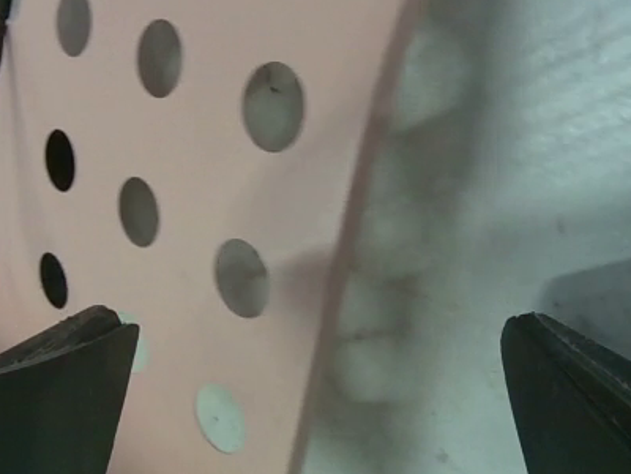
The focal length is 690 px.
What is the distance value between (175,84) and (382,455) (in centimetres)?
12.5

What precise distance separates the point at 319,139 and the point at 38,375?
2.98 inches

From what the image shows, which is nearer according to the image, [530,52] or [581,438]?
[581,438]

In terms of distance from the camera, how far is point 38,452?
10.3 centimetres

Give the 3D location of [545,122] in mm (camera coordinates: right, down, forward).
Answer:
(47, -24, 140)

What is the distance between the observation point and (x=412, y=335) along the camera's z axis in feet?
0.613

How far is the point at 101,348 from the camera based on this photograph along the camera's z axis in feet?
0.431

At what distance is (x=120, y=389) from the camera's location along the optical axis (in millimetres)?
144

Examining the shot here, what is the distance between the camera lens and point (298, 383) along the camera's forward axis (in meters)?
0.170

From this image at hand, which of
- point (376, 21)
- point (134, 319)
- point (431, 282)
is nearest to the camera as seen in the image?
point (376, 21)

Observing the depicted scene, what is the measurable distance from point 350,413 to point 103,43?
132 millimetres

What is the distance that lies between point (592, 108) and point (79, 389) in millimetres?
109

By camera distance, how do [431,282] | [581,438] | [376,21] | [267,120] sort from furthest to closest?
[431,282]
[267,120]
[376,21]
[581,438]

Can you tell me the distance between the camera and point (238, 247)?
0.560ft

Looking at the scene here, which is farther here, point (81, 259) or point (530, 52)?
point (81, 259)

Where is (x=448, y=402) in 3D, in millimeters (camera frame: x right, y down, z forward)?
(36, 44, 183)

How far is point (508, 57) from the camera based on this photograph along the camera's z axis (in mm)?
143

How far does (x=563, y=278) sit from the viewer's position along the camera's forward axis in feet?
0.480

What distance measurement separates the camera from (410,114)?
6.57 inches

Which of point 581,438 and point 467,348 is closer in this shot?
point 581,438

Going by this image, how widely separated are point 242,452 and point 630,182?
0.392 feet

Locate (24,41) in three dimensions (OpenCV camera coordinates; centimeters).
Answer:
(-9.1, -6.1, 21.4)

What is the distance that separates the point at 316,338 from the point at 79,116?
99 millimetres
